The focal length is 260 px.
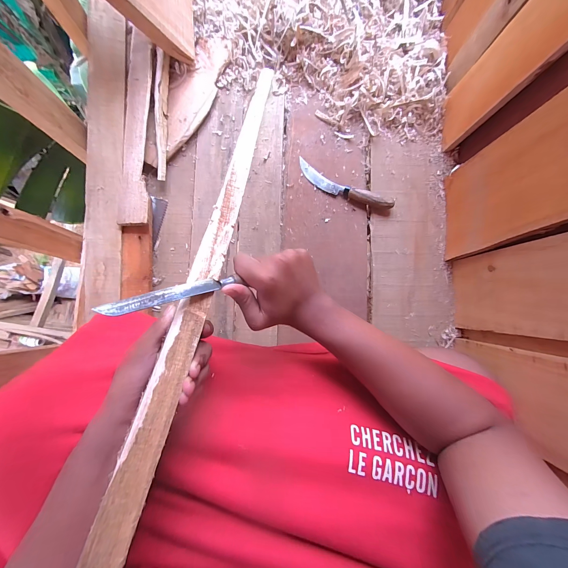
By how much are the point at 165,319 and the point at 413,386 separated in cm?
28.7

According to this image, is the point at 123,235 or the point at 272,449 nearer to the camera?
the point at 272,449

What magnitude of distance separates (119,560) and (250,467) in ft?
0.497

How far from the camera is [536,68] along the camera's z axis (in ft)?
1.178

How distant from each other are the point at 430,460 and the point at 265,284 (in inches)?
11.95

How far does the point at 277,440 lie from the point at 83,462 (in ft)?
0.673

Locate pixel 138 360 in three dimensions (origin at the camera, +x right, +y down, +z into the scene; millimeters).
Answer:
(-147, 77, 264)

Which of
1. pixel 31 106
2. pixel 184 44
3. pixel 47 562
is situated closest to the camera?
pixel 47 562

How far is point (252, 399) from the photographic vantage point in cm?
35.0

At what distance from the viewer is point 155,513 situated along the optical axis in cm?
28.4

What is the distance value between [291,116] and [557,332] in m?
0.572

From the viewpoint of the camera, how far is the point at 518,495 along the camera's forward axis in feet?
0.695

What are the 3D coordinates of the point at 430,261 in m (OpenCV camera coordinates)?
(0.295, -0.044, 0.527)

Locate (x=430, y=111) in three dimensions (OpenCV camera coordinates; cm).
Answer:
(30.4, -35.7, 54.3)

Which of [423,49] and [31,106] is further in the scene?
[423,49]

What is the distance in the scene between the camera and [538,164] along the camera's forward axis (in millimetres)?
349

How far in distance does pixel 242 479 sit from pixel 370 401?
0.190 metres

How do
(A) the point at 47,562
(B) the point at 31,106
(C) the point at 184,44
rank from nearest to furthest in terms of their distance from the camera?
(A) the point at 47,562, (B) the point at 31,106, (C) the point at 184,44

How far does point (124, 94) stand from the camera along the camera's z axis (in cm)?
48.2

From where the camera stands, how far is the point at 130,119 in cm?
47.6

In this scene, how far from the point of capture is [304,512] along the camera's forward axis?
0.304m

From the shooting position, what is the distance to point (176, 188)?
532 mm

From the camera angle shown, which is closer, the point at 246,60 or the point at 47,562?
the point at 47,562
